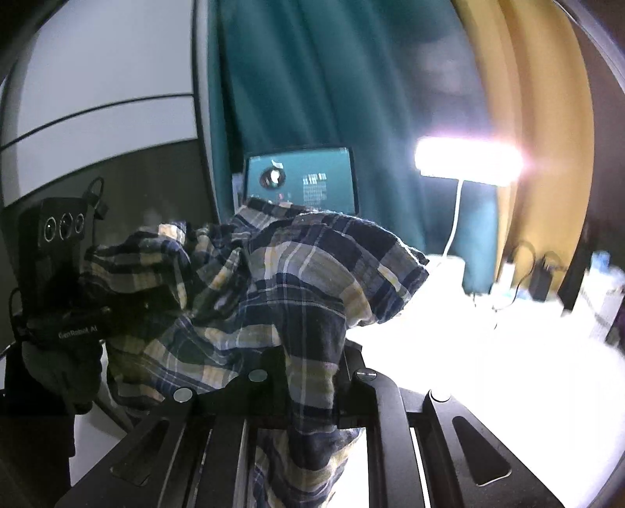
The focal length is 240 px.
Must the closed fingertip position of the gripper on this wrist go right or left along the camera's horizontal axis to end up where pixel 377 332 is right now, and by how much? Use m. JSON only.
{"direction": "right", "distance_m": 0.114}

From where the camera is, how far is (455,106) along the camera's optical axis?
0.847 feet

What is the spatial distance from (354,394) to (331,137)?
53.5 centimetres

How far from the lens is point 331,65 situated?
1.223 ft

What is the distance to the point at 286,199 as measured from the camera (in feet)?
1.599

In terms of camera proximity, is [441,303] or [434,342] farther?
[441,303]

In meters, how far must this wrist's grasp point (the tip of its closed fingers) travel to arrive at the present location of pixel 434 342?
0.314

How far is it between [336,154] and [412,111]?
192 mm

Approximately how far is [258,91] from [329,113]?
205 mm

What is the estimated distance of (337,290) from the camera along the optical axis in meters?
0.102

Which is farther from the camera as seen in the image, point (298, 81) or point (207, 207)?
point (207, 207)

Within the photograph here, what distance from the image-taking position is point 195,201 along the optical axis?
0.573 meters

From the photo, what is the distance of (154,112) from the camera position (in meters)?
0.435

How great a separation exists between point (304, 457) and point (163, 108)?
73.8 centimetres

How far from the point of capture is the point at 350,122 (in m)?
0.431

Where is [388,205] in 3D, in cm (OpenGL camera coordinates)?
(16.1, 12.7, -47.0)

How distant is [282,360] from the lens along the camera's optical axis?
3.77 inches

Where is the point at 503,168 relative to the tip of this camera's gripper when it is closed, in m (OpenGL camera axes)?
(0.250, 0.165, -0.089)

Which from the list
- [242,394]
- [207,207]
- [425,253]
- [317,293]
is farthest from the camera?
[207,207]

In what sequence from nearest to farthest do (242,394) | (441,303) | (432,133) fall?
(242,394), (432,133), (441,303)

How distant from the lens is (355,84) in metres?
0.370

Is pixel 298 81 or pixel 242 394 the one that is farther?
pixel 298 81

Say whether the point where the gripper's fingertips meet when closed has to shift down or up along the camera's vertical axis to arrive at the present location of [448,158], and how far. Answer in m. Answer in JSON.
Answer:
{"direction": "up", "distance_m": 0.175}

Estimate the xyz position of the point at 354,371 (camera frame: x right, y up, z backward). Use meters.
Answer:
(0.017, -0.042, -0.089)

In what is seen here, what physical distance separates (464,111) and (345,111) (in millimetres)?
252

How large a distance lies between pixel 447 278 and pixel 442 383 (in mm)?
215

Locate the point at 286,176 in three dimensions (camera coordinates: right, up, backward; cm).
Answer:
(-5.3, 19.6, -49.2)
